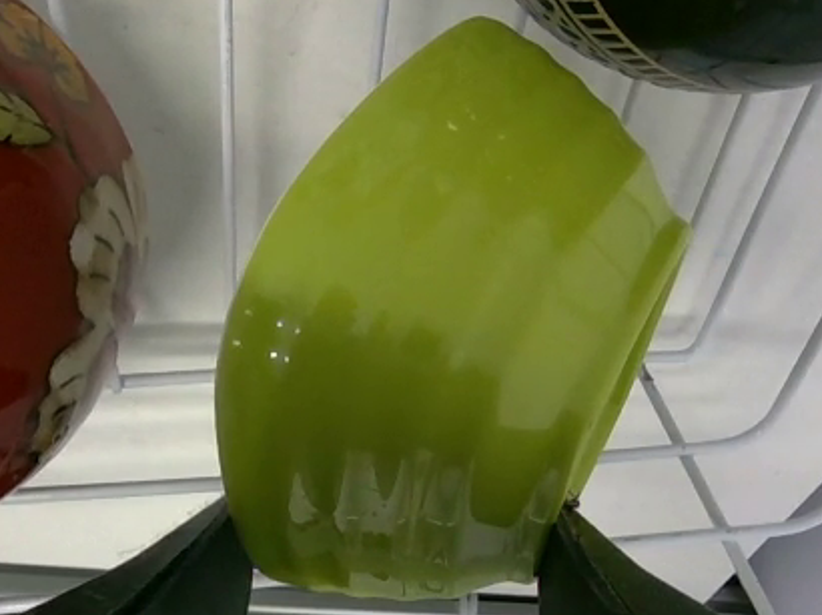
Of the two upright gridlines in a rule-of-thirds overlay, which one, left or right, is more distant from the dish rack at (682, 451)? left
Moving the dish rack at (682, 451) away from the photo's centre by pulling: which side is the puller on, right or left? right
